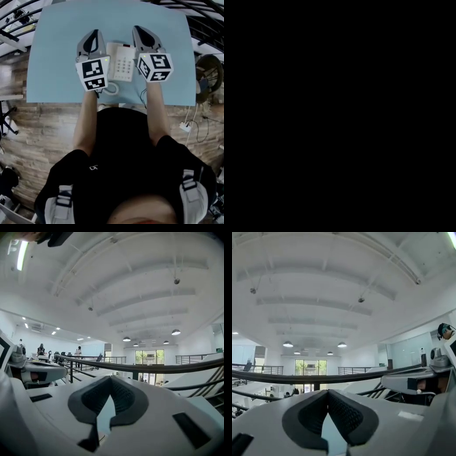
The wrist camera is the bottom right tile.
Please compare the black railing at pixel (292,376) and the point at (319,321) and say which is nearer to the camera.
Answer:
The black railing at pixel (292,376) is nearer.
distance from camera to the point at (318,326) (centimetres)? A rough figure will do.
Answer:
I'd say 494 centimetres.
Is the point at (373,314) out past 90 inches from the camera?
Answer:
Yes.
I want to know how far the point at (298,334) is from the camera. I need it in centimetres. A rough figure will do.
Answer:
Maybe 512 centimetres.
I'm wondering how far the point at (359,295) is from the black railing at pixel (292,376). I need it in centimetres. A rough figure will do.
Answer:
They're about 380 centimetres apart.
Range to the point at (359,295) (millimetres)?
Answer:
Close to 3259 millimetres.
